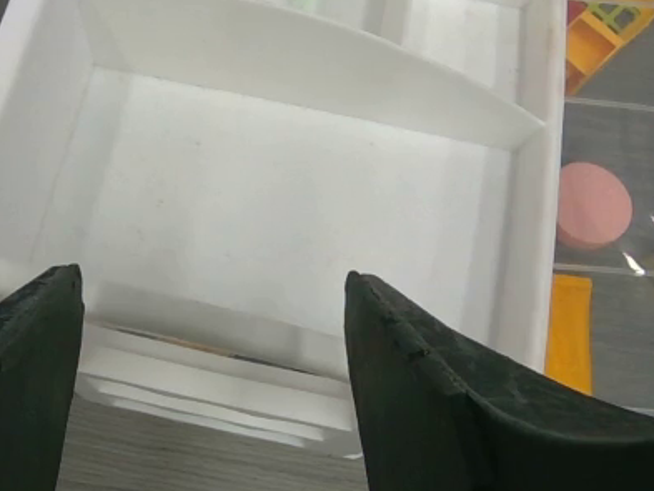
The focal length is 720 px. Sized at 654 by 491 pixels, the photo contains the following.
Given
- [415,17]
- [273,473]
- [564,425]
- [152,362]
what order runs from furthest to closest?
[273,473]
[415,17]
[152,362]
[564,425]

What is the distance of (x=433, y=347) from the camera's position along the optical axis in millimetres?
102

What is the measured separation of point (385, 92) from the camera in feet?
0.769

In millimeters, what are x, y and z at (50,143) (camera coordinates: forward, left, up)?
(214, 87, 32)

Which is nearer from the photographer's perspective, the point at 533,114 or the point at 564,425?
the point at 564,425

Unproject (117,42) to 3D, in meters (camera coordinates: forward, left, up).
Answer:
(0.227, 0.069, 0.067)

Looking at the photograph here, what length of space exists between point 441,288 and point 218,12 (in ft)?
0.369

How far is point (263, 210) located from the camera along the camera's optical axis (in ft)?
0.786

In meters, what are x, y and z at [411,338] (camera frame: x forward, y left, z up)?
(0.106, -0.012, -0.013)

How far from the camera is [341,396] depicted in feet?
0.594

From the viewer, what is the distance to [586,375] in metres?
0.444

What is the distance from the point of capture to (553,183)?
0.239m

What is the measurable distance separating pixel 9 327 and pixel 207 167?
0.145m

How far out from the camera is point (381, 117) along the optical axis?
24.9cm

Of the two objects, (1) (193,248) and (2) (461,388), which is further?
(1) (193,248)

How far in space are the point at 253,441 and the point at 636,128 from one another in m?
0.334

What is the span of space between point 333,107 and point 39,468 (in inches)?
6.56

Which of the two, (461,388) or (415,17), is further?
(415,17)

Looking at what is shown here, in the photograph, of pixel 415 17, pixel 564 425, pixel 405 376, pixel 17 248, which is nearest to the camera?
pixel 564 425

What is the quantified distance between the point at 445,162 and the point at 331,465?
22.8cm

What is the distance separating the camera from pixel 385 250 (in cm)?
24.2

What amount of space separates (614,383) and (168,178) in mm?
333

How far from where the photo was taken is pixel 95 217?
0.229m
